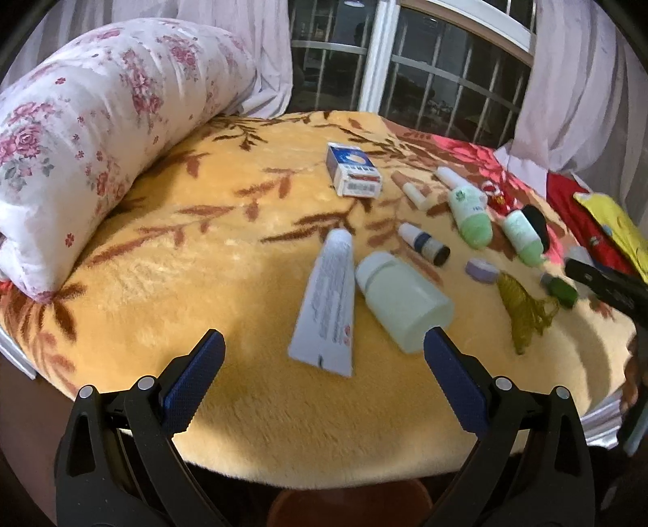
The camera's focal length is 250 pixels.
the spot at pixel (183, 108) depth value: 0.261 meters
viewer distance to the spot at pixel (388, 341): 0.149 meters
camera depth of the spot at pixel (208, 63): 0.271 meters
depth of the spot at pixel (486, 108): 0.584 meters
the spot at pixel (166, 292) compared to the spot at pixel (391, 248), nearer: the spot at pixel (166, 292)
